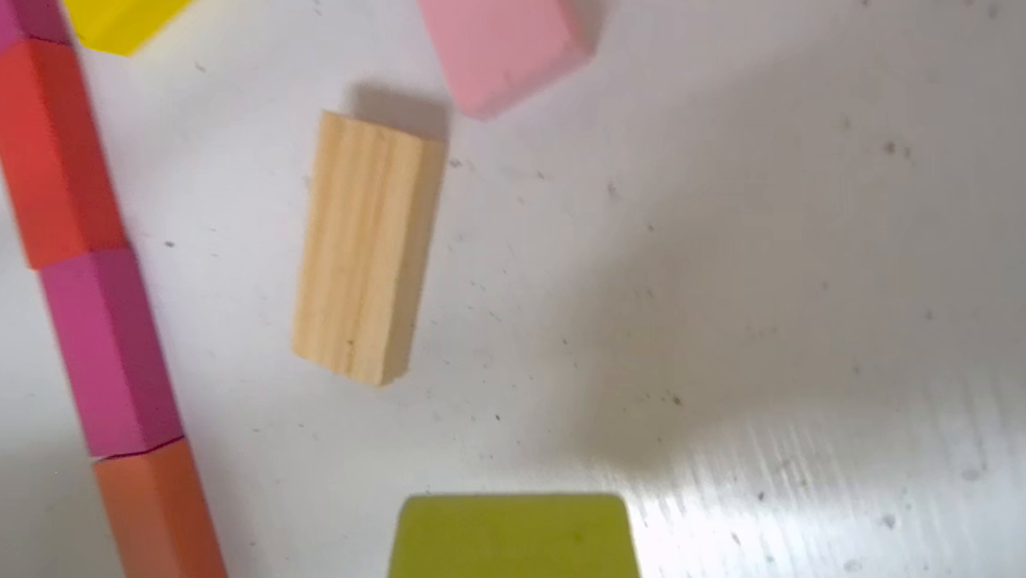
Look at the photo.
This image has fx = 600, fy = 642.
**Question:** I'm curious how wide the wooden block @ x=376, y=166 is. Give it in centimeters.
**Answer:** 3

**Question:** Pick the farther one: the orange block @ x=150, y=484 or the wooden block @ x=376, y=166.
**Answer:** orange block

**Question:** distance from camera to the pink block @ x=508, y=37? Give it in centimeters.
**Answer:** 13

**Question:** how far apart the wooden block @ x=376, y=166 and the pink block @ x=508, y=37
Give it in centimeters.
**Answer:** 4

